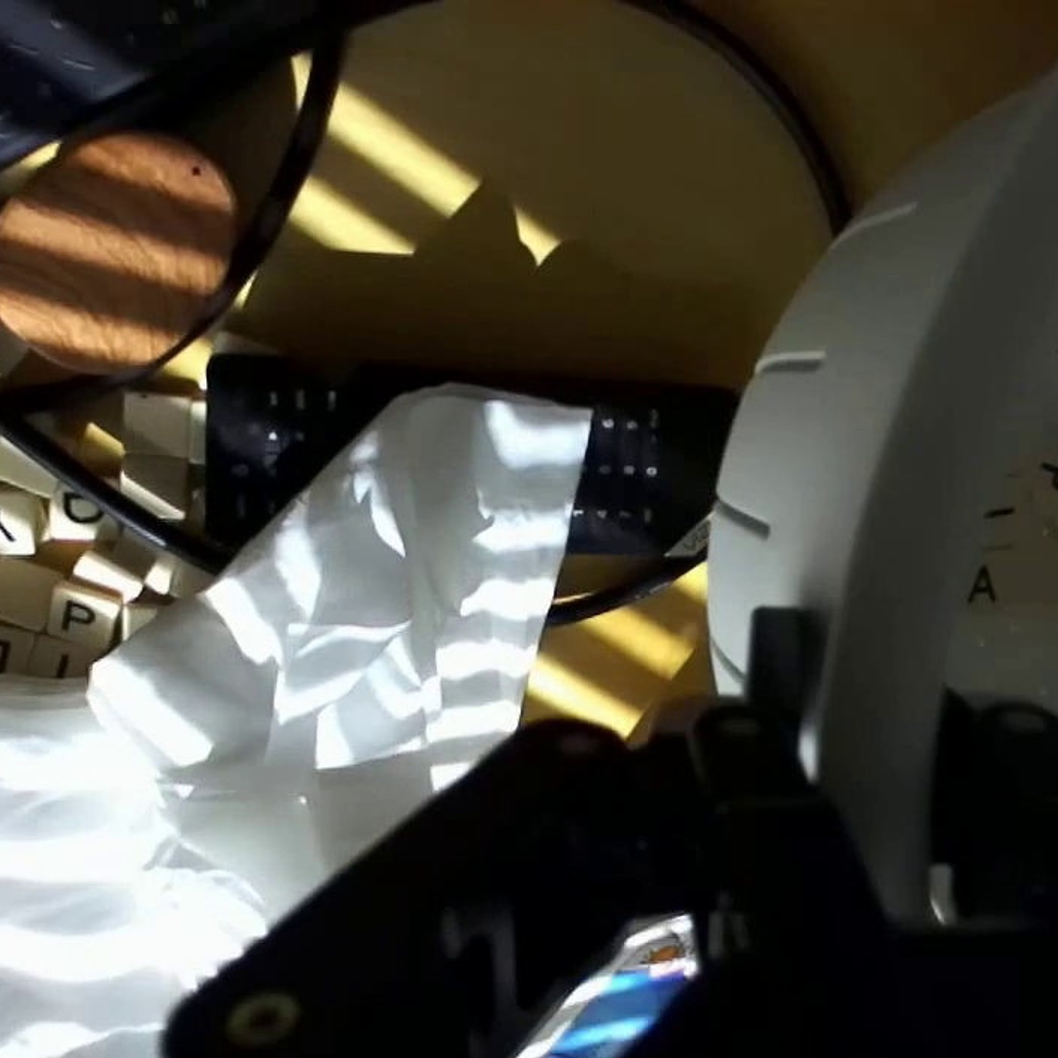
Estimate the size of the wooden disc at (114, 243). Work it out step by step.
Physical size ≈ 6.8 cm
Opposite edges: (37, 348), (186, 146)
Size in the image = √((186 - 37)² + (348 - 146)²) = 251 px
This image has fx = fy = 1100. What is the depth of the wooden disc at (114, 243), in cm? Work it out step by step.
Distance from the camera = focal length × physical size / size in the image = 1100 × 6.8 / 251 = 29.8 cm
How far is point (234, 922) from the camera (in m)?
0.277
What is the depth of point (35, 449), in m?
0.310
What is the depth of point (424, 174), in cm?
33.6
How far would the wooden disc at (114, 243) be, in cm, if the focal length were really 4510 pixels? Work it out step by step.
Distance from the camera = focal length × physical size / size in the image = 4510 × 6.8 / 251 = 122.2 cm
